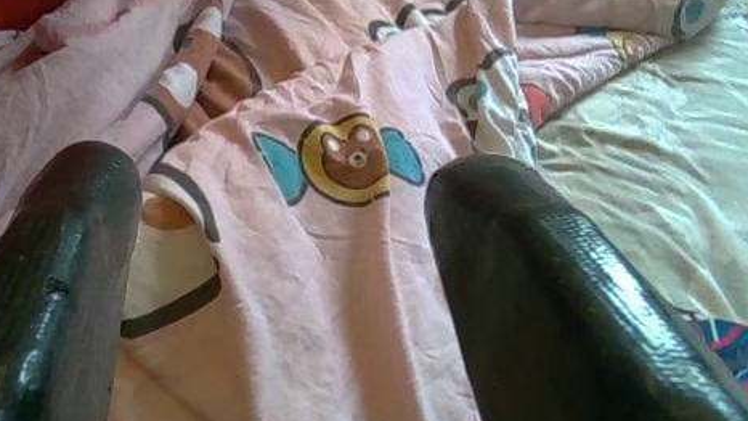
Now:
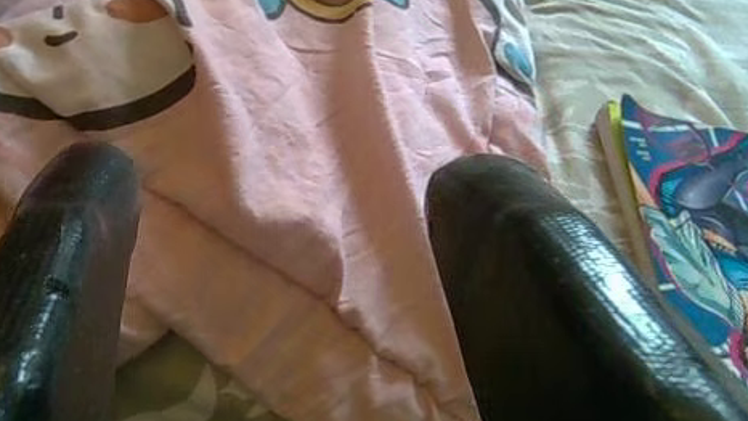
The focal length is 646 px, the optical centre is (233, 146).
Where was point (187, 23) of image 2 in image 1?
[214, 238]
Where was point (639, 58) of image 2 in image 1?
[645, 229]
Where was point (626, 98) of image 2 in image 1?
hidden
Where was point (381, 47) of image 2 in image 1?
[396, 232]
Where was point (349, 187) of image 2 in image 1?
[358, 387]
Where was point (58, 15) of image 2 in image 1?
hidden
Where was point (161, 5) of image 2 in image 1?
[189, 214]
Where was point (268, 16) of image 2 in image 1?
[290, 203]
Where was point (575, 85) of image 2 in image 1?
hidden
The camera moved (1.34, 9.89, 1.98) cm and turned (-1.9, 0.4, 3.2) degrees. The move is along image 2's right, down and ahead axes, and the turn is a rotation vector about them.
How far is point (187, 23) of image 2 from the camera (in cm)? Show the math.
In image 1: (214, 238)
Lens distortion: small
Corrected for the turn = (214, 238) rotated by (1.9, -0.4, -3.2) degrees = (214, 217)
Disparity in y = 217 - 23 = 194 px
Pixels from centre = 217 - 146 = 71 px
Depth = (focal length · move down - pixels from centre · move ahead) / disparity = (646 · 9.89 - 71 · 1.98) / 194 = (6388.94 - 140.58) / 194 = 6248.36 / 194 = 32.2 cm
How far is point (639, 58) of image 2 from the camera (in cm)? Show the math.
In image 1: (645, 229)
Lens distortion: too large to triangulate
Depth by eye ≈ 49.4 cm
